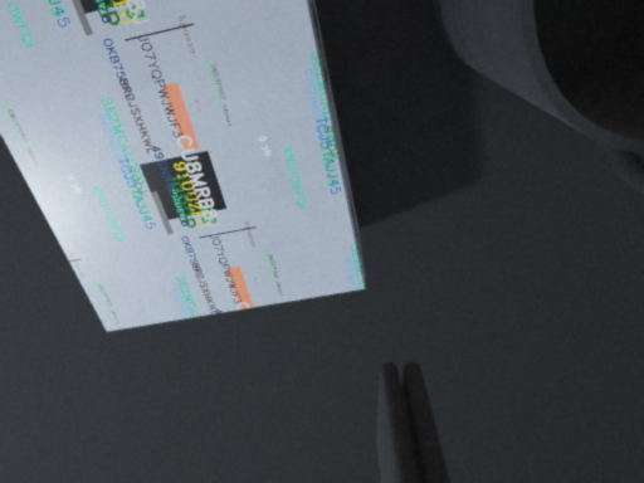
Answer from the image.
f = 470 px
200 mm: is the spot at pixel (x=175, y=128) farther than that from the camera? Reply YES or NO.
NO.
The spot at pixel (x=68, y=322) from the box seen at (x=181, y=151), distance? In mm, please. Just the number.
165
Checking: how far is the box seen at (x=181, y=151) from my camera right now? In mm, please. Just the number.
169
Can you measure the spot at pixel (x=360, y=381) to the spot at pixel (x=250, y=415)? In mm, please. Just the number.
77
